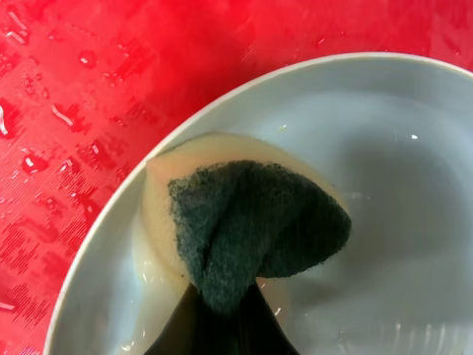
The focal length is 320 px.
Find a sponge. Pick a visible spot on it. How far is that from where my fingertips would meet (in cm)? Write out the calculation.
Where the fingertips would meet: pixel (221, 291), depth ≈ 9.5 cm
Sponge: pixel (212, 220), depth ≈ 8.3 cm
Ahead = object depth - fingertip depth = 8.3 - 9.5 = -1.2 cm
Right of the fingertips ≈ -0.2 cm
Down from the fingertips ≈ -2.3 cm
Straight-line distance = sqrt(ahead^2 + right^2 + down^2) = sqrt((-1.2)^2 + (-0.2)^2 + (-2.3)^2) = 2.6 cm
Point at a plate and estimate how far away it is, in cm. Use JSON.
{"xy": [418, 137], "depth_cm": 10.8}
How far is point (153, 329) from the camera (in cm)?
9.8
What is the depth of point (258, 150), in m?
0.096
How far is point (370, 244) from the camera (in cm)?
11.2
